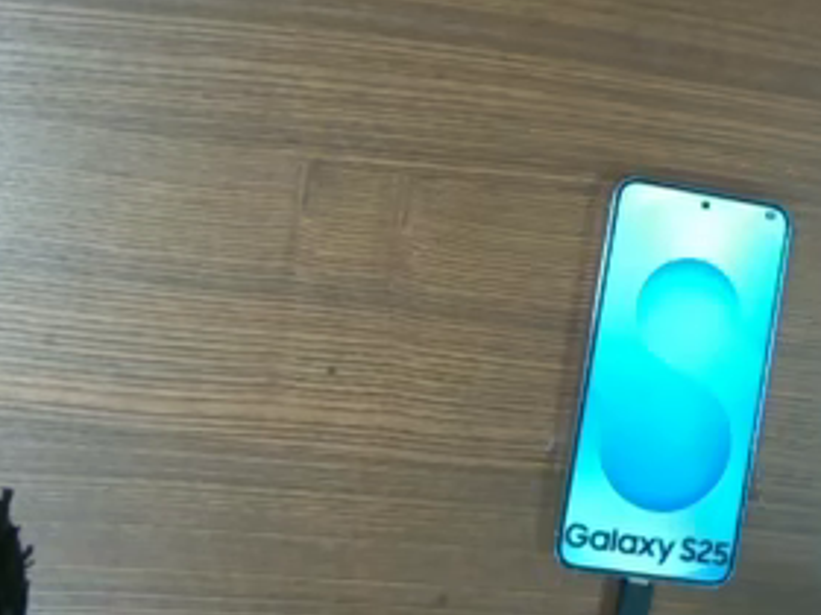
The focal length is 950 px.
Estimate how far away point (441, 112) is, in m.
0.35
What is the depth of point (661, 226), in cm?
35.4
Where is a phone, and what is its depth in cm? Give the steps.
Position in the image: (696, 256)
Opposite edges: (641, 574), (706, 193)
Size in pixels = sqrt((706 - 641)^2 + (574 - 193)^2) = 387 px
Actual size: about 14.4 cm
Depth = focal length * actual size / size in pixels = 950 * 14.4 / 387 = 35.3 cm
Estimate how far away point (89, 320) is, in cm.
32.8
